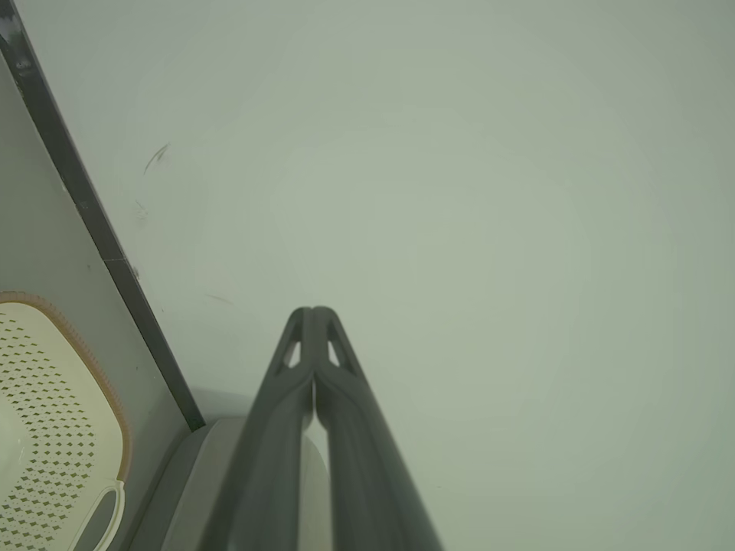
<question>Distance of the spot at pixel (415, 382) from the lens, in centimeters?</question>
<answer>67.0 cm</answer>
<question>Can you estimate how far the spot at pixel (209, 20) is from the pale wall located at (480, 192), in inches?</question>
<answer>15.4 in</answer>
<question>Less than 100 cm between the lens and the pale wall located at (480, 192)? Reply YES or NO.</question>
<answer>YES</answer>
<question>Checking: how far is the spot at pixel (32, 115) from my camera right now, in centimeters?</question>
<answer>45.7 cm</answer>
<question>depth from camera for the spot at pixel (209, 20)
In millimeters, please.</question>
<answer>412 mm</answer>
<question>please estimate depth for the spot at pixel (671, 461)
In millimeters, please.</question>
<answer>701 mm</answer>
